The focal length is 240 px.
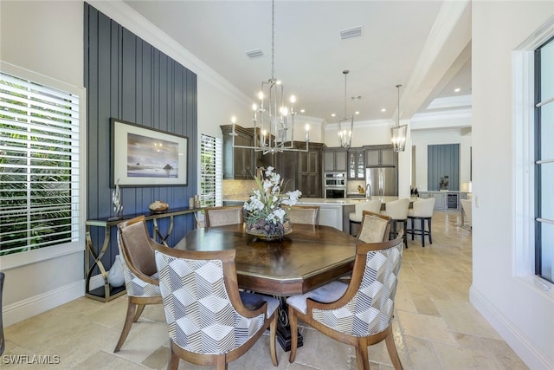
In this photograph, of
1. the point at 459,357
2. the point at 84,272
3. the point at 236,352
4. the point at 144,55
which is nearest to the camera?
the point at 236,352

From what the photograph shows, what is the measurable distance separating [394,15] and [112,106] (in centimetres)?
359

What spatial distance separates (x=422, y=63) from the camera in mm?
3822

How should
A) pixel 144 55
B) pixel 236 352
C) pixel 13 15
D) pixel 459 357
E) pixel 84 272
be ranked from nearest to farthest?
1. pixel 236 352
2. pixel 459 357
3. pixel 13 15
4. pixel 84 272
5. pixel 144 55

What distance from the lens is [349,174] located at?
7.74 meters

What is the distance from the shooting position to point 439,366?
162 cm

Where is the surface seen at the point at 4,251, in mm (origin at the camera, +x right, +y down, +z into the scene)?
(-2332, 571, 2043)

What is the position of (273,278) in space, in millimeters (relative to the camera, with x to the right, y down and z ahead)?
(-21, 510, 1302)

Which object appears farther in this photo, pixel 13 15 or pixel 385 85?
pixel 385 85

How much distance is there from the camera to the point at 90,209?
2650 millimetres

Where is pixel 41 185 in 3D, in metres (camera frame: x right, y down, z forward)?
(-2.26, 0.00, 2.29)

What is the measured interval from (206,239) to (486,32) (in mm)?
3107

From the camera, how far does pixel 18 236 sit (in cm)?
214

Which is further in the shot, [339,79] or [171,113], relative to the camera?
[339,79]

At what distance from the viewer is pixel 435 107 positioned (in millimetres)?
6648

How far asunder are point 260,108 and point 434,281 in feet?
9.95

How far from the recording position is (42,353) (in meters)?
1.75

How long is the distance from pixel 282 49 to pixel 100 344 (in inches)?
161

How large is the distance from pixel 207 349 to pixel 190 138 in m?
3.59

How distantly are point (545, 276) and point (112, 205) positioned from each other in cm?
409

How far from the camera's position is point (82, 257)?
8.63 ft

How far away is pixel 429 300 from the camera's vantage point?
2.56 m

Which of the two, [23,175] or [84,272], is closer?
[23,175]
